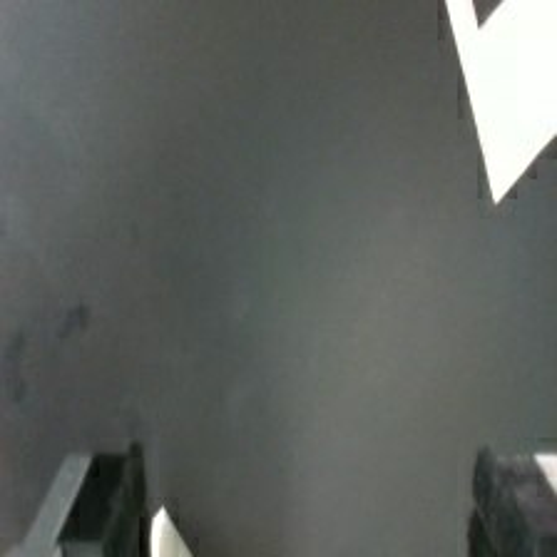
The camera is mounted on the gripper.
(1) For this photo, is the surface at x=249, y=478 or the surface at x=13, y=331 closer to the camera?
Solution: The surface at x=13, y=331 is nearer.
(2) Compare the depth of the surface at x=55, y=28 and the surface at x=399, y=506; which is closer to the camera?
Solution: The surface at x=55, y=28 is closer.
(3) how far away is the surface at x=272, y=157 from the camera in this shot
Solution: Depth: 7.1 inches.
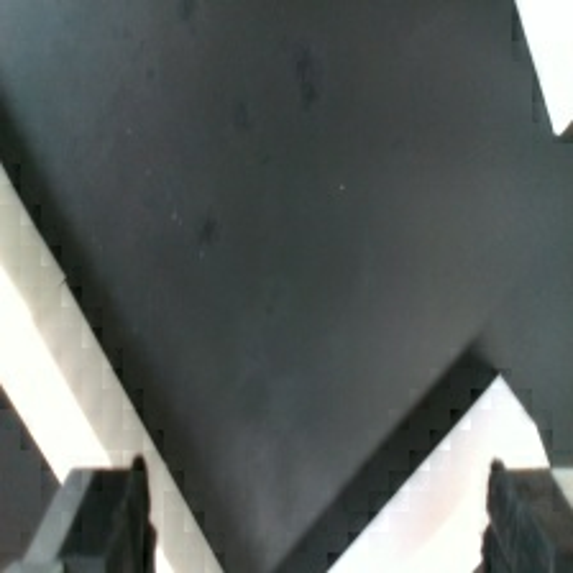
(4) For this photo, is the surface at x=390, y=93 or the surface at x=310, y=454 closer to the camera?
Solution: The surface at x=390, y=93 is nearer.
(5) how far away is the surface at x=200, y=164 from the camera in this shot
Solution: Depth: 7.2 inches.
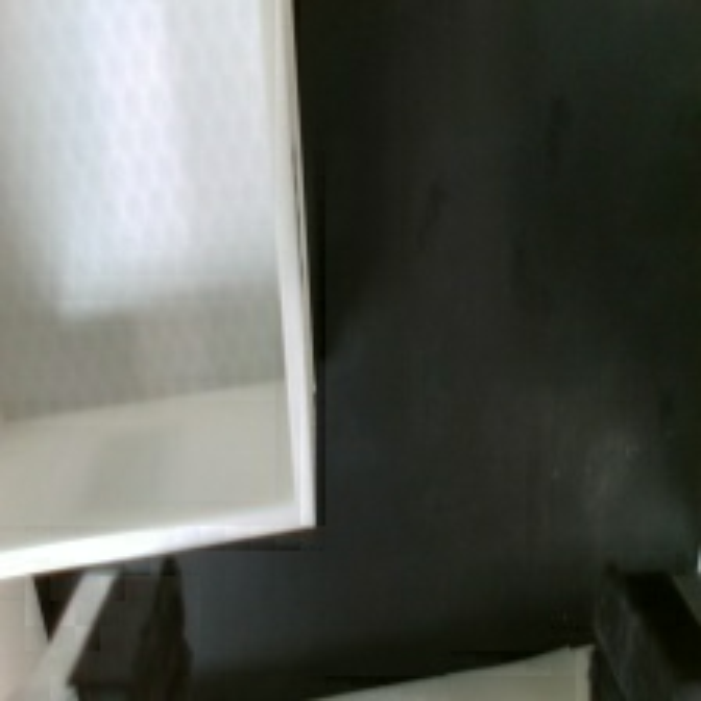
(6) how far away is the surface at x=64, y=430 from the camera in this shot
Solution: Depth: 6.2 inches.
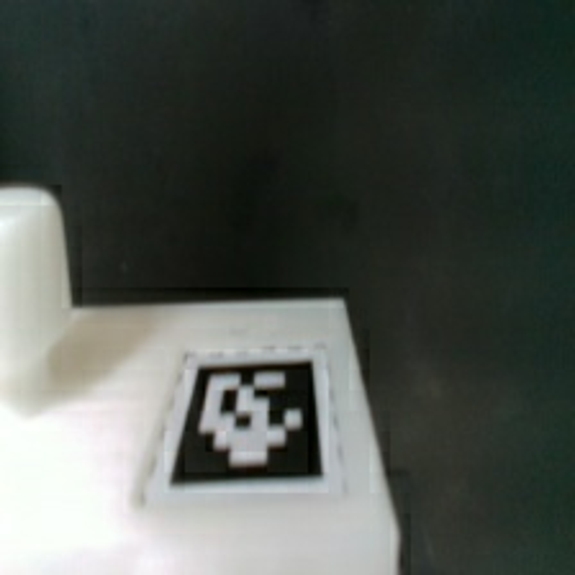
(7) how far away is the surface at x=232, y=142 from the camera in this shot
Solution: Depth: 5.0 inches.
